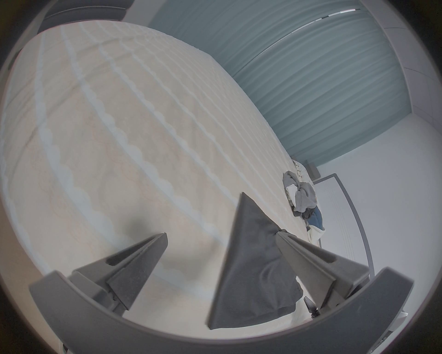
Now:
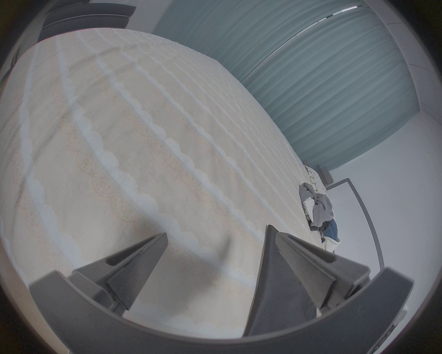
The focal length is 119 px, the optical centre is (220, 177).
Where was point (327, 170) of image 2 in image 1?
[315, 166]
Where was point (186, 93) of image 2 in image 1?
[175, 80]
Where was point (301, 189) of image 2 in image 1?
[284, 177]
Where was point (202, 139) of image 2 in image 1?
[185, 115]
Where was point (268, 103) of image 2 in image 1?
[258, 98]
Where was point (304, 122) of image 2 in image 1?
[293, 117]
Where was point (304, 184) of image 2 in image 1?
[288, 173]
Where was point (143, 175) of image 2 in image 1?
[133, 133]
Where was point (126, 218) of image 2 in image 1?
[116, 159]
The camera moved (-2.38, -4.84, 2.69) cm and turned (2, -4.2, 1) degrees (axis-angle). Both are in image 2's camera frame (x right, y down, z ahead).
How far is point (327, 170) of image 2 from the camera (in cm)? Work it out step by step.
In image 1: (315, 166)
Lens distortion: too large to triangulate
Depth: about 138.2 cm
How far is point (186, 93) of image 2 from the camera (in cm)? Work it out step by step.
In image 1: (175, 80)
Lens distortion: too large to triangulate
Depth: about 23.0 cm
